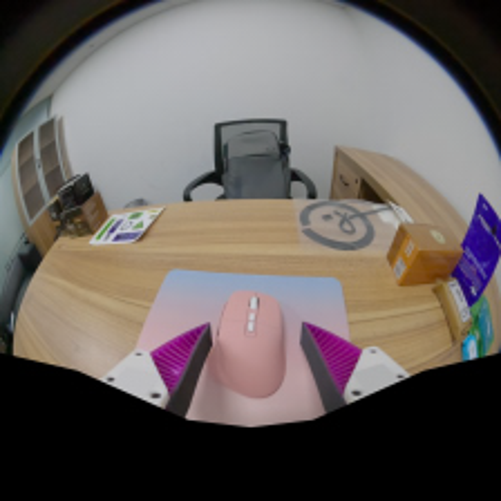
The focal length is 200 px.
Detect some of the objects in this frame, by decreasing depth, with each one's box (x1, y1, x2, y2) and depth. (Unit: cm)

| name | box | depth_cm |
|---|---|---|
| black office chair | [183, 119, 318, 201] | 90.7 |
| gray backpack | [221, 130, 291, 199] | 90.3 |
| wooden cabinet | [331, 148, 382, 204] | 82.4 |
| brown box | [81, 192, 107, 233] | 41.0 |
| pink blue mouse pad | [136, 271, 349, 427] | 25.2 |
| pink computer mouse | [212, 291, 286, 398] | 17.5 |

